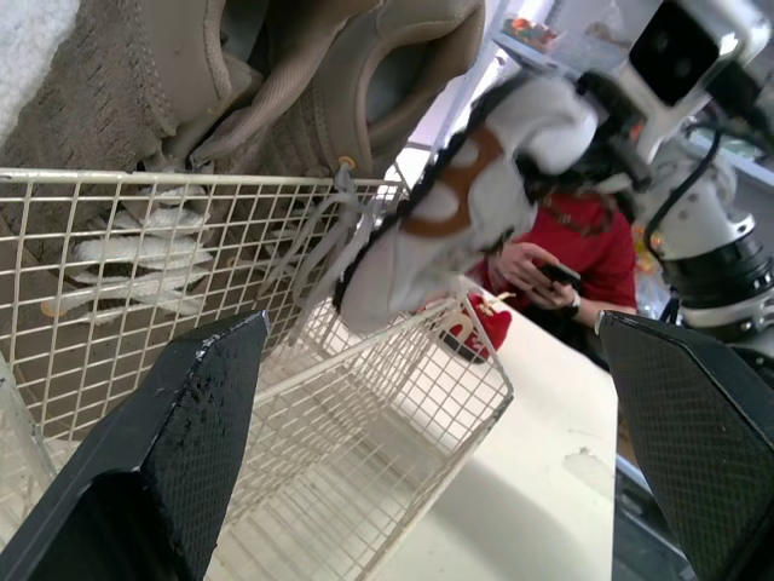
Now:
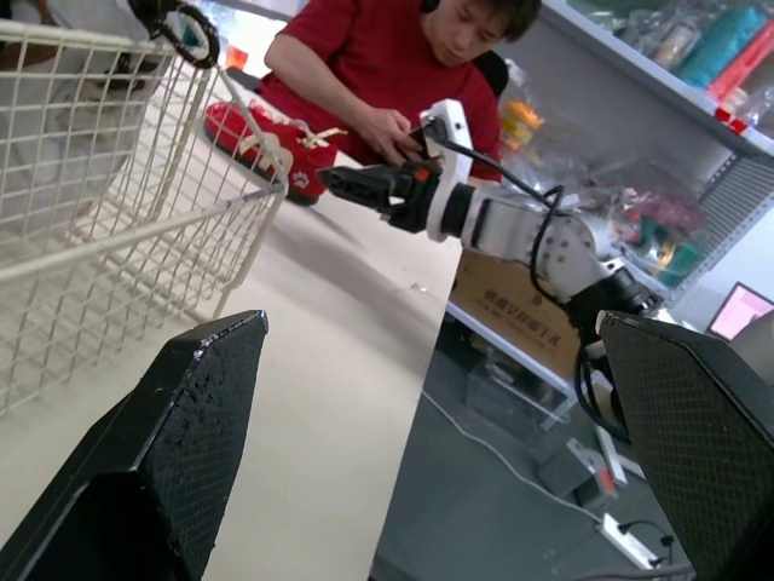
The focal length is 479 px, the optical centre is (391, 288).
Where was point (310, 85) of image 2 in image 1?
hidden
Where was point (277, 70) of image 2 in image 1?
hidden
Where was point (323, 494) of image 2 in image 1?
out of view
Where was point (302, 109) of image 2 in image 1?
hidden
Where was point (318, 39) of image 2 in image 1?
hidden
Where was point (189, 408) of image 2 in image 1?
on the gripper
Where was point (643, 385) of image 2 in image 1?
on the gripper
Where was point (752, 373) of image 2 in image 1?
on the gripper
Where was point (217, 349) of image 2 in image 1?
on the gripper
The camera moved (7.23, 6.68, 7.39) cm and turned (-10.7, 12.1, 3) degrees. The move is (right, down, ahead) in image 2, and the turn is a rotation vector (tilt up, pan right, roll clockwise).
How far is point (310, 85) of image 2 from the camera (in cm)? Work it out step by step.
Same point in image 1: hidden, so can't triangulate
Depth by eye ~ 100.7 cm
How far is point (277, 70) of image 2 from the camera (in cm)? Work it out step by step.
Same point in image 1: hidden, so can't triangulate
Depth by eye ~ 102.2 cm
